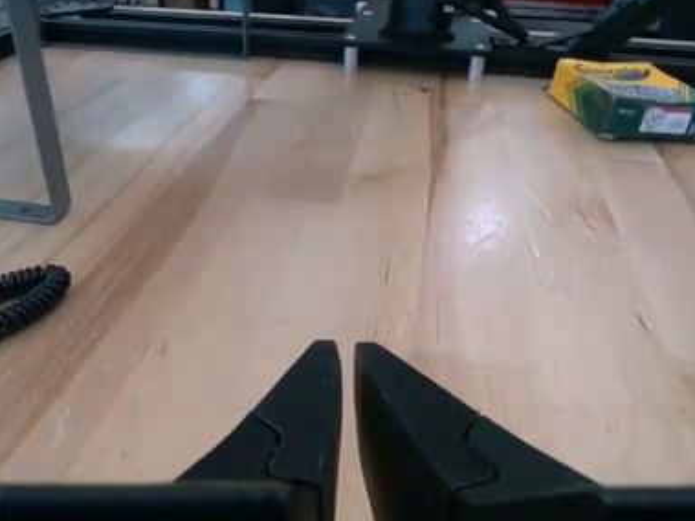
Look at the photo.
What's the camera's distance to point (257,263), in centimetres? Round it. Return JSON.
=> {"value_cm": 26}
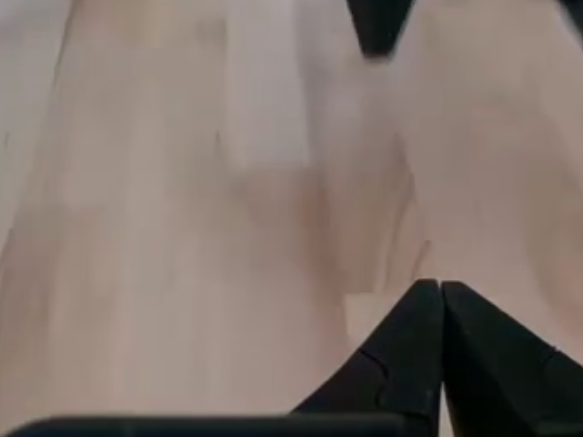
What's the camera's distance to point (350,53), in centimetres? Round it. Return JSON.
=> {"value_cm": 35}
